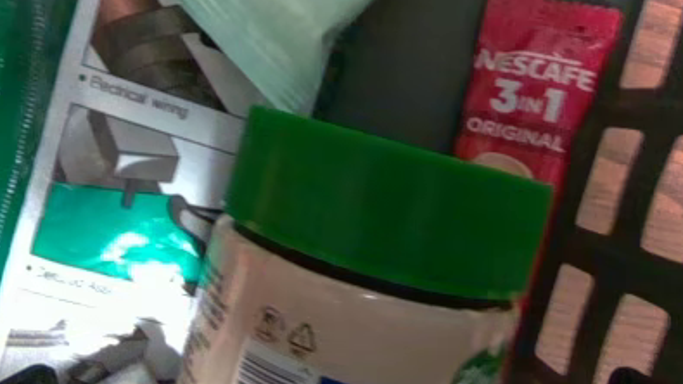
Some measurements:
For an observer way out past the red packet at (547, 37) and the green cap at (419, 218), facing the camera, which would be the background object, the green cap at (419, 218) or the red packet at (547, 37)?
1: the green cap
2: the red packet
1
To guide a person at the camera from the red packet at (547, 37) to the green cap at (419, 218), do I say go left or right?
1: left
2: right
1
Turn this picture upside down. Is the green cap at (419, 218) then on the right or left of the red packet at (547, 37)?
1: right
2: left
1
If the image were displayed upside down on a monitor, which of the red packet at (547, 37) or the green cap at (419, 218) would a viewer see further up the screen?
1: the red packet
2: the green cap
2
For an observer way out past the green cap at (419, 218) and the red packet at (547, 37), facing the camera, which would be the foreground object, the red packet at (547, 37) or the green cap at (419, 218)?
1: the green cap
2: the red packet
2
